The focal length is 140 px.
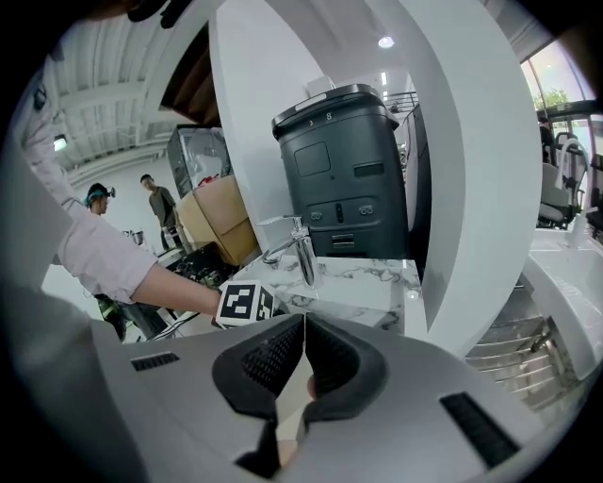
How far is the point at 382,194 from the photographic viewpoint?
0.51 m

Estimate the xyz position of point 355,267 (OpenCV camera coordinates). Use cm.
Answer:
(11.9, 5.7, 31.2)

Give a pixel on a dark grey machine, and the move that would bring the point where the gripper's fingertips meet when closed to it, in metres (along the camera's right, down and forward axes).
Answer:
(345,160), offset (0.174, -0.378, 0.405)

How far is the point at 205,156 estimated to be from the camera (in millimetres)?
1229

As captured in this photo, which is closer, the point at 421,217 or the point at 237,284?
the point at 237,284

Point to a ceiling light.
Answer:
[384,42]

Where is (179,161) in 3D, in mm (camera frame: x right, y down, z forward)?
(-1311, -854, 1109)

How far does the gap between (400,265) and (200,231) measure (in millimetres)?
992

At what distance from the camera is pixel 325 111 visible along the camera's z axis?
453 mm

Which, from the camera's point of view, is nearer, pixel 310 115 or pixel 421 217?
pixel 310 115

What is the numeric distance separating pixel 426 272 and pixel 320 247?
1.599 ft

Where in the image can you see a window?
[556, 85]

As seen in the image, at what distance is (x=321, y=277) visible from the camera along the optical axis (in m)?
0.34

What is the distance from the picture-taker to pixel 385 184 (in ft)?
1.63

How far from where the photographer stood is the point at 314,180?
608mm

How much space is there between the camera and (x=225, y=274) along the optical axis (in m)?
0.80

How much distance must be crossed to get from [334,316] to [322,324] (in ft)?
0.78

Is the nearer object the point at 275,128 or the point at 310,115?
the point at 310,115

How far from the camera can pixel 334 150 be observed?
51.2cm

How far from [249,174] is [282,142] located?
23.9 cm
